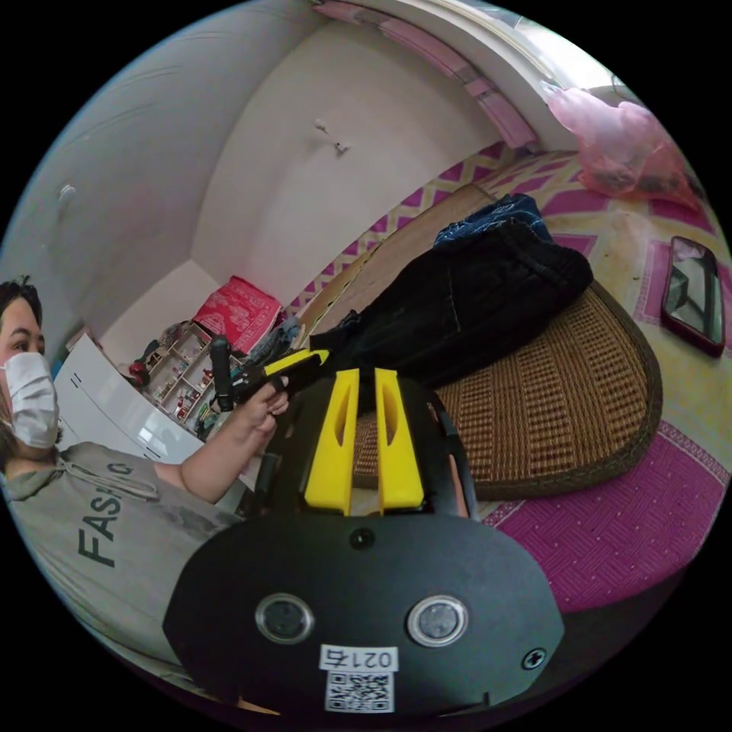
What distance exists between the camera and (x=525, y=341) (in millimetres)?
239

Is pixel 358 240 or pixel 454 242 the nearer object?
pixel 454 242

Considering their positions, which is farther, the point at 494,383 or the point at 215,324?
the point at 215,324

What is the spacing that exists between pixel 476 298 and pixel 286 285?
323.4cm

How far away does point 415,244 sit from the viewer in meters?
0.98

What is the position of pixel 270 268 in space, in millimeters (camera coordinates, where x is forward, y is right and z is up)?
(2797, -1421, 1535)

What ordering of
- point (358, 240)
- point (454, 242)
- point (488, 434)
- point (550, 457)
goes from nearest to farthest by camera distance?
1. point (550, 457)
2. point (488, 434)
3. point (454, 242)
4. point (358, 240)

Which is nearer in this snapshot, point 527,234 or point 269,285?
point 527,234

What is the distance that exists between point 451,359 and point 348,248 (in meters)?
2.45

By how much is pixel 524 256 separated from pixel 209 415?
3.54m

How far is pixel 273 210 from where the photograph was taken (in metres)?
2.06

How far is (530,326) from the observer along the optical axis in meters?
0.23

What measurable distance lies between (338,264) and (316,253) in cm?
33.5

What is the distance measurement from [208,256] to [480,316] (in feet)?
14.13

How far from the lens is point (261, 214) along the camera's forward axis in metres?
2.12

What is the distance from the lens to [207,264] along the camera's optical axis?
2.96 metres

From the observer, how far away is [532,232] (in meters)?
0.26

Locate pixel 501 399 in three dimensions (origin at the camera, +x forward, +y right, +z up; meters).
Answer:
(0.227, 0.159, -0.030)

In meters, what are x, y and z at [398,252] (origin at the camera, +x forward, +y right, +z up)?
(1.094, 0.174, 0.669)

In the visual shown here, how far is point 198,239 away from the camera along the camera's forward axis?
2.56 metres

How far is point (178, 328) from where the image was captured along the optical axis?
8.284 ft

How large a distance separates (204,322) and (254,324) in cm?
79.1

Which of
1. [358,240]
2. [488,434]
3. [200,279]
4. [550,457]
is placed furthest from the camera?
[200,279]
